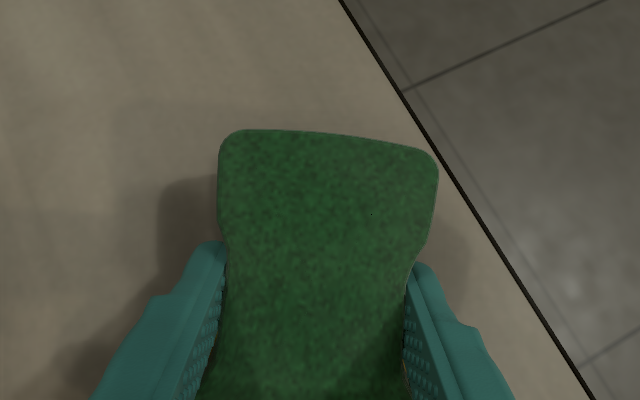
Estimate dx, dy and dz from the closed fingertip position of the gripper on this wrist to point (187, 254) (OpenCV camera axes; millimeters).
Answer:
(-41, -6, 8)

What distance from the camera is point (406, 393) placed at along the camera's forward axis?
0.136 metres

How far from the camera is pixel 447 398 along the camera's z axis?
10.2 centimetres

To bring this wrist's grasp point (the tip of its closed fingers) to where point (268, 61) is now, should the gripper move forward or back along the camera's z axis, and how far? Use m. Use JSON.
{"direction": "forward", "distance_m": 0.033}

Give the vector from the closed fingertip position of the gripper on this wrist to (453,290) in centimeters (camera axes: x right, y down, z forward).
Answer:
(4.6, 0.6, 1.1)

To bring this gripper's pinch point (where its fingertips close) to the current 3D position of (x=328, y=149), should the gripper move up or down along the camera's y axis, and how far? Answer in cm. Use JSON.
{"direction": "up", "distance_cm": 3.8}

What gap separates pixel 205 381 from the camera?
0.440ft

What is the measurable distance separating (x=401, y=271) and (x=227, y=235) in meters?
0.049

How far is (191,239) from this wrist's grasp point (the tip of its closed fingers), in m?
0.043

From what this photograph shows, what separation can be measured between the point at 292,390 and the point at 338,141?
7.0 cm

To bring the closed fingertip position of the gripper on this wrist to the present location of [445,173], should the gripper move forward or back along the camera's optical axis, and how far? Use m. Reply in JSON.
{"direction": "forward", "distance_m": 0.024}

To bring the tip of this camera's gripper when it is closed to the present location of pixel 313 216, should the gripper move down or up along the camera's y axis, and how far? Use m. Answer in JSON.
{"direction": "up", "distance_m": 0.019}

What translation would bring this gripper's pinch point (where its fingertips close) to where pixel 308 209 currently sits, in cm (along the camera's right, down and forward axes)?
(-0.1, -2.1, -1.8)

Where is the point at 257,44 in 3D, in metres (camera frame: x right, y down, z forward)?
(-0.024, -0.059, 0.202)

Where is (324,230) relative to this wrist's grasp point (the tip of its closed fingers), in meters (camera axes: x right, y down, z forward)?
(0.003, -0.015, -0.020)

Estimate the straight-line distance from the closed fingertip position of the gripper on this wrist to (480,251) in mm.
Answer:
59

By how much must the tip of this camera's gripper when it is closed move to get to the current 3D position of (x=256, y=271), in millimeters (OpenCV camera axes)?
(-15, -5, -24)

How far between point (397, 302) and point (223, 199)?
0.056 meters

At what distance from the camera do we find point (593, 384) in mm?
917

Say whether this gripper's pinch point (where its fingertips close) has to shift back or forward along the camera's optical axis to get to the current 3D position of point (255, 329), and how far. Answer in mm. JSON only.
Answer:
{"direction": "back", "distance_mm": 29}
